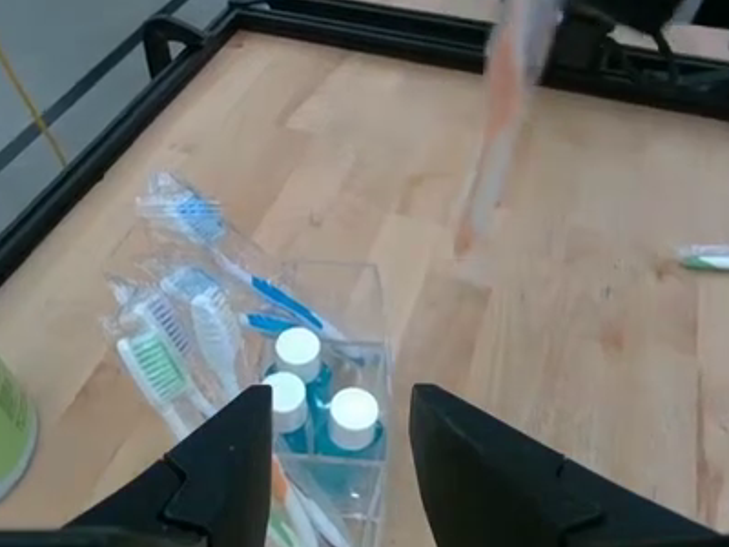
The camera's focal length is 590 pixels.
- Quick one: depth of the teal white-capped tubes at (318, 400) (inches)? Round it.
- 11in
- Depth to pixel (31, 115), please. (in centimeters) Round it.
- 200cm
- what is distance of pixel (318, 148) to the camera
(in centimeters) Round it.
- 55cm
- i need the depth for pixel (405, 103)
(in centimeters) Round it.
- 60cm
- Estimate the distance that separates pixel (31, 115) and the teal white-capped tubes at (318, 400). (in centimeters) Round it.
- 217cm
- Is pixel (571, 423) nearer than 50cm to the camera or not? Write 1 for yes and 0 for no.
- 1
